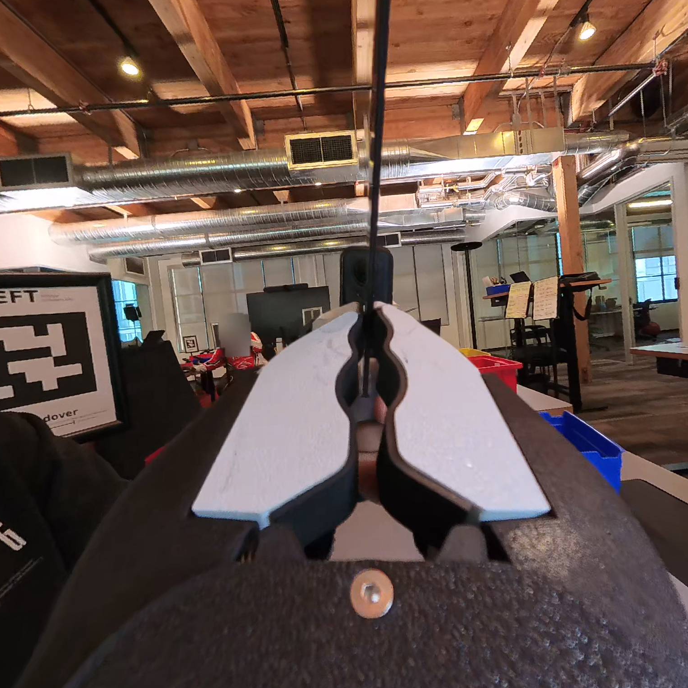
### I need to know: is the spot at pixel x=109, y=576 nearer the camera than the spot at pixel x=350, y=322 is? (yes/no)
yes

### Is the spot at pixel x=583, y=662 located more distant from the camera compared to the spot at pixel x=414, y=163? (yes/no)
no

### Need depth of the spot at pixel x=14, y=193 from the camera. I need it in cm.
367.6

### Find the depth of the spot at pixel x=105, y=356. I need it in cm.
74.2

